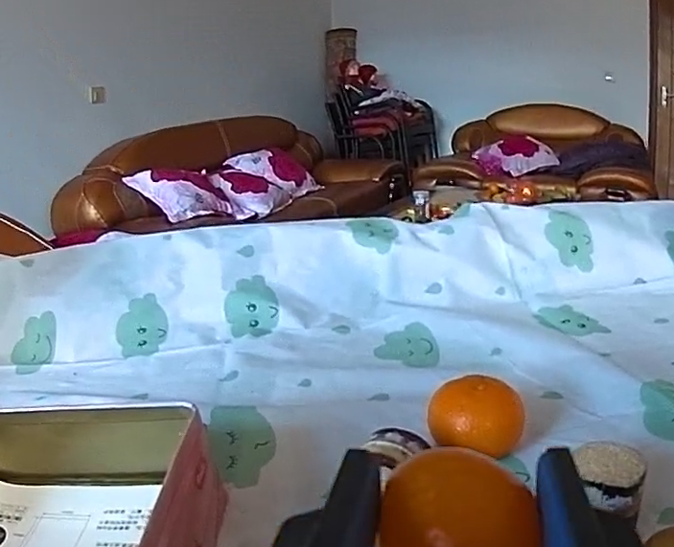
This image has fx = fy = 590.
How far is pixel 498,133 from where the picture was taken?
3961 millimetres

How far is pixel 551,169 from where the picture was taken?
3421 millimetres

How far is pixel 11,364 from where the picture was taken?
420 millimetres

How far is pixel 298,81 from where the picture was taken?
4386 millimetres

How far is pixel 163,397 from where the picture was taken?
364 millimetres

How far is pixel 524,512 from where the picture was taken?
103 millimetres

